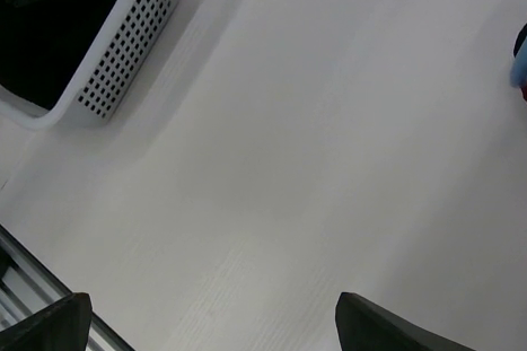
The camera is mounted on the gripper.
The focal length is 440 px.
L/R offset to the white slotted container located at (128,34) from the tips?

89 mm left, approximately.

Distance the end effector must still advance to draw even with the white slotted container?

Something like 378 mm.

